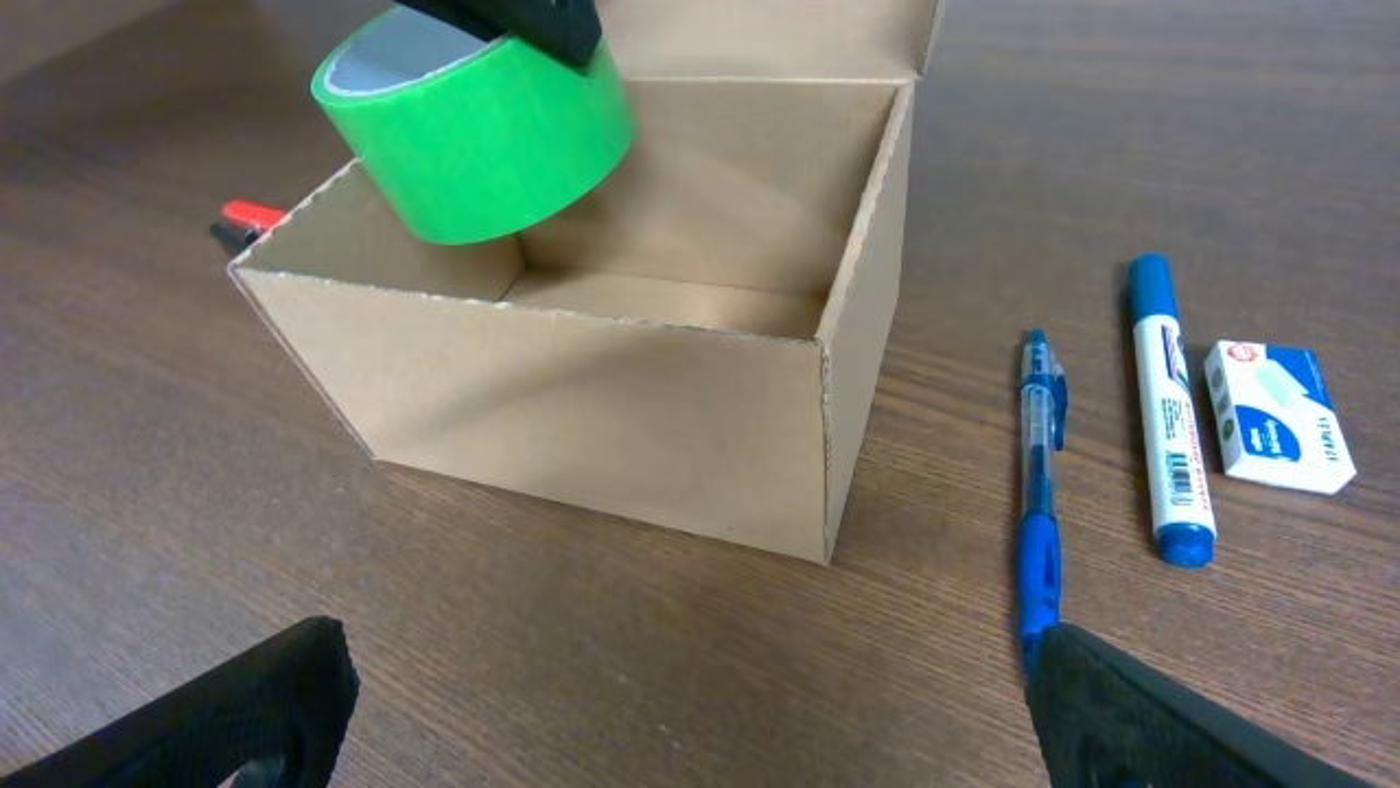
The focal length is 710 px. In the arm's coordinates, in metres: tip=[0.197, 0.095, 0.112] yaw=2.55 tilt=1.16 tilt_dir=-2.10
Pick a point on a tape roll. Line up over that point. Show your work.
Tape roll: pixel (484, 130)
Spot straight below the gripper: below the picture
Error right in the picture ≈ -0.061 m
Error up in the picture ≈ 0.155 m
Picture right, in the arm's axes = (cos(yaw), sin(yaw)) = (cos(2.55), sin(2.55)) = (-0.830, 0.558)
Picture up, in the arm's axes = (-sin(yaw), cos(yaw)) = (-0.558, -0.830)
Move = error right × picture right + error up × picture up = -0.061 × (-0.830, 0.558) + 0.155 × (-0.558, -0.830) = (-0.036, -0.163) m
New position = tip + move = (0.197, 0.095) + (-0.036, -0.163) = (0.161, -0.068) m
Distance to move = √((-0.036)² + (-0.163)²) = 0.167 m
Lined up before moving (within 0.02 m)? 0.167 ≥ 0.02, so no
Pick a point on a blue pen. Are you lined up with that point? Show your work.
Blue pen: pixel (1042, 373)
Spot straight below the gripper: below the picture
Error right in the picture ≈ 0.114 m
Error up in the picture ≈ 0.145 m
Picture right, in the arm's axes = (cos(yaw), sin(yaw)) = (cos(2.55), sin(2.55)) = (-0.830, 0.558)
Picture up, in the arm's axes = (-sin(yaw), cos(yaw)) = (-0.558, -0.830)
Move = error right × picture right + error up × picture up = 0.114 × (-0.830, 0.558) + 0.145 × (-0.558, -0.830) = (-0.176, -0.057) m
New position = tip + move = (0.197, 0.095) + (-0.176, -0.057) = (0.021, 0.038) m
Distance to move = √((-0.176)² + (-0.057)²) = 0.185 m
Lined up (within 0.02 m)? 0.185 ≥ 0.02, so no
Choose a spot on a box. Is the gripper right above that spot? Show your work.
Box: pixel (1276, 416)
Spot straight below the gripper: below the picture
Error right in the picture ≈ 0.176 m
Error up in the picture ≈ 0.111 m
Picture right, in the arm's axes = (cos(yaw), sin(yaw)) = (cos(2.55), sin(2.55)) = (-0.830, 0.558)
Picture up, in the arm's axes = (-sin(yaw), cos(yaw)) = (-0.558, -0.830)
Move = error right × picture right + error up × picture up = 0.176 × (-0.830, 0.558) + 0.111 × (-0.558, -0.830) = (-0.208, 0.006) m
New position = tip + move = (0.197, 0.095) + (-0.208, 0.006) = (-0.011, 0.101) m
Distance to move = √((-0.208)² + 0.006²) = 0.208 m
Lined up (within 0.02 m)? 0.208 ≥ 0.02, so no
